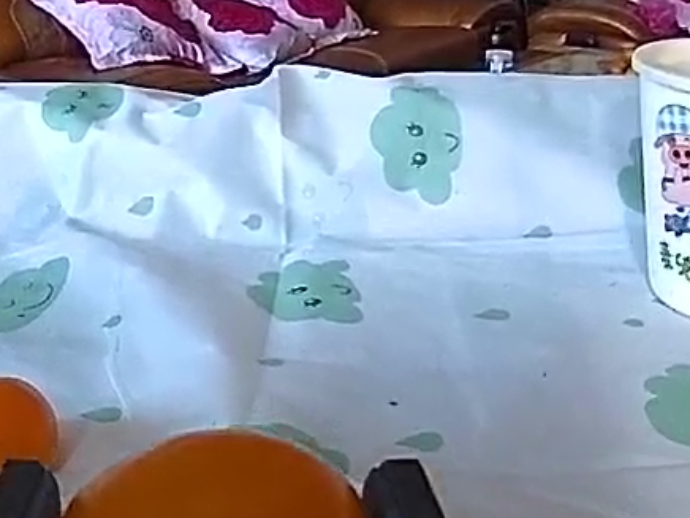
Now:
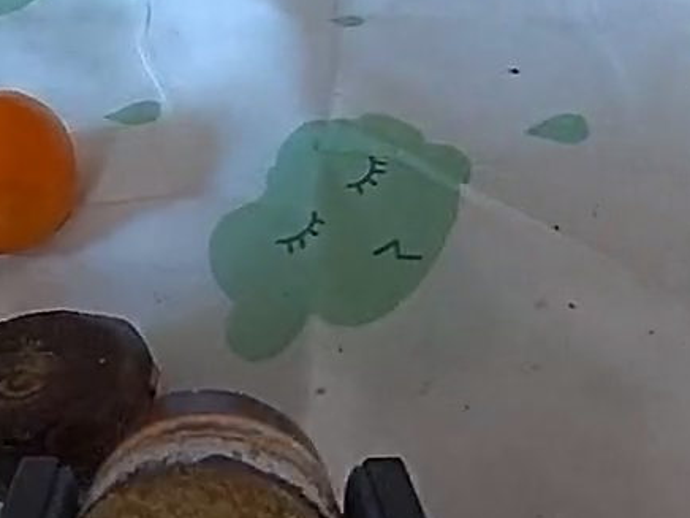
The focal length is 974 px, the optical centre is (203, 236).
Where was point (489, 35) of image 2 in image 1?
[378, 377]
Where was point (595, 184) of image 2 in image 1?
[442, 478]
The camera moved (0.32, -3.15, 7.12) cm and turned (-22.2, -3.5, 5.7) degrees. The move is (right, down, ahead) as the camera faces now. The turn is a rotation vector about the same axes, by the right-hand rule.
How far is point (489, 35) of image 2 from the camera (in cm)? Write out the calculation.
Same point in image 1: (378, 377)
Lens distortion: too large to triangulate
Depth: about 23.7 cm
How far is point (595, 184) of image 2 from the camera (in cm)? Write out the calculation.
Same point in image 1: (442, 478)
Lens distortion: too large to triangulate
Depth: about 18.8 cm
